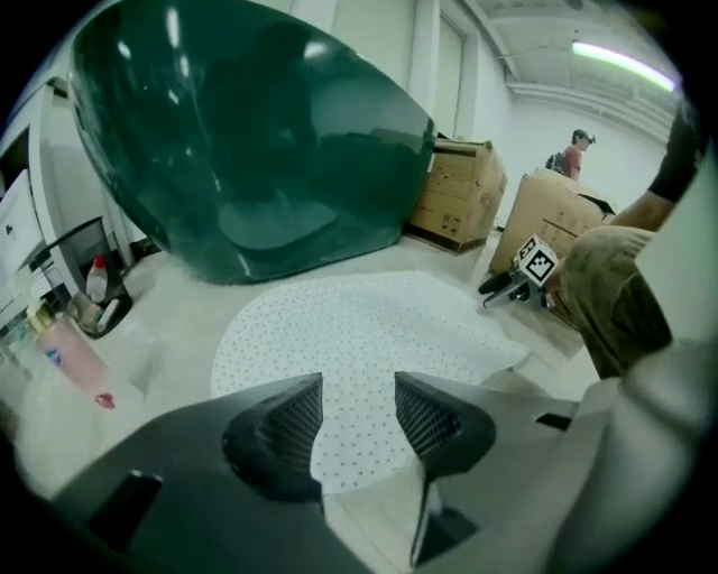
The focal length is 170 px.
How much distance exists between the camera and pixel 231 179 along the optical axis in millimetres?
226

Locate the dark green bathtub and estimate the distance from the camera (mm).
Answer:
(247, 147), 207 mm

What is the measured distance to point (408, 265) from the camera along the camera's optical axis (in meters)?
0.62

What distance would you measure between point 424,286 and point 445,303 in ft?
0.29

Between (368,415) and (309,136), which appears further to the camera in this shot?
(309,136)

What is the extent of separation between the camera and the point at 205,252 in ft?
0.98

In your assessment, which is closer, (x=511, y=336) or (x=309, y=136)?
(x=309, y=136)

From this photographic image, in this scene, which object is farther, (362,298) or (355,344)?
(362,298)

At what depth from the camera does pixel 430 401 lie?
0.06 m

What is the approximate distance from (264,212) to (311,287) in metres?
0.21

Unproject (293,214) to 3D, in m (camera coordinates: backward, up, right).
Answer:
(-0.354, 0.170, -0.148)

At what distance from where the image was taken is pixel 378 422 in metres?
0.19

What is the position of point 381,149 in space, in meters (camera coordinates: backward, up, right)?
(-0.387, 0.386, 0.066)

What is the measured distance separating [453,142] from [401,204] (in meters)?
0.46

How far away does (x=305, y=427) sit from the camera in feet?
0.25

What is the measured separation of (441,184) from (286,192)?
761 millimetres

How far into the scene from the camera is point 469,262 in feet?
2.44

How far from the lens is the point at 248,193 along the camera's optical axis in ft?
0.86
